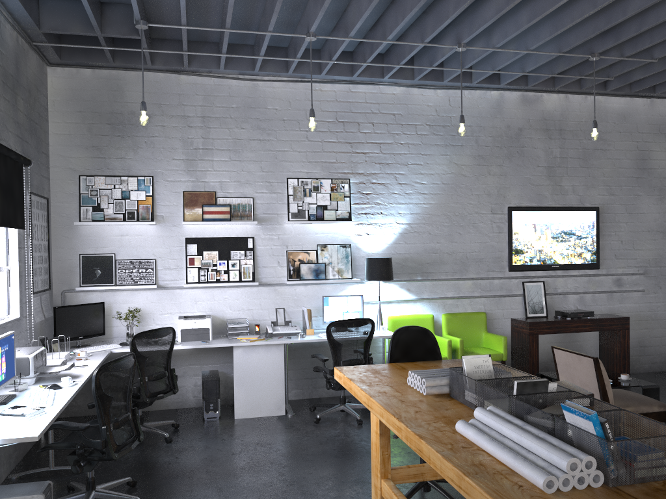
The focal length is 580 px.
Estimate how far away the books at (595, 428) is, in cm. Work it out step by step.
Endpoints: (560, 403), (616, 469)
Real span ≈ 30.3 cm
Apparent span = √((616 − 560)² + (469 − 403)²) = 87 px
Distance = focal length × real span ÷ apparent span = 580 × 30.3 ÷ 87 = 202.0 cm
